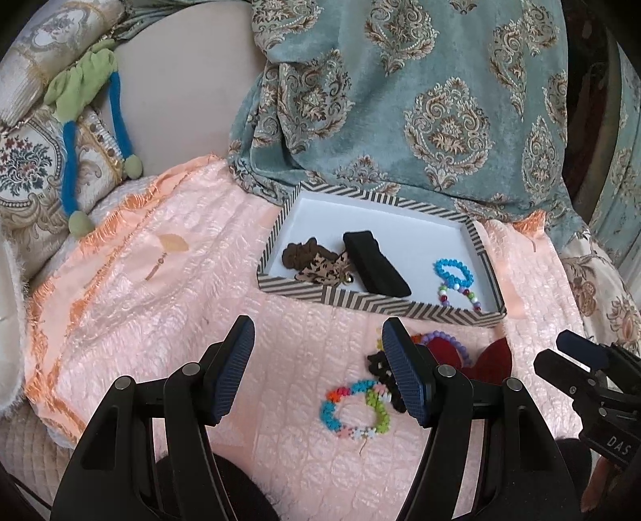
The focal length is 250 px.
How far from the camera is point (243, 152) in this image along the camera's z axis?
46.6 centimetres

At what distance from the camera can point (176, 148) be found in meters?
0.552

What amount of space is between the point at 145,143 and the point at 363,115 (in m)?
0.609

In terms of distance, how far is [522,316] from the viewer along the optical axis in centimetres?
29.3

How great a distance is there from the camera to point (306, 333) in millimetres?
264

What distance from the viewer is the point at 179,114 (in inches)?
19.27

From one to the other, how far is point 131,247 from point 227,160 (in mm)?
259

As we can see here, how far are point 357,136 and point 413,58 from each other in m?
0.234

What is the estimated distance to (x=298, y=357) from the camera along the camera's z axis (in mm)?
241

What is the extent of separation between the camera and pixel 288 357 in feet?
0.786

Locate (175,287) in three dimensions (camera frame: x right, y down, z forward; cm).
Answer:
(-19.2, 3.6, 29.0)

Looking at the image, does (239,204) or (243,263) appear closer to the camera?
(243,263)

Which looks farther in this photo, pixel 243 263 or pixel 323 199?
pixel 323 199

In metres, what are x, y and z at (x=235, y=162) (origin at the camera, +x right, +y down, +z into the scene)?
(-0.175, -0.202, 0.465)

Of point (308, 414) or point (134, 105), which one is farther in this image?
point (134, 105)

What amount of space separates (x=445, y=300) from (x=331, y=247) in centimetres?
17.9

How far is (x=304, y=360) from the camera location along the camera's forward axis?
0.787ft
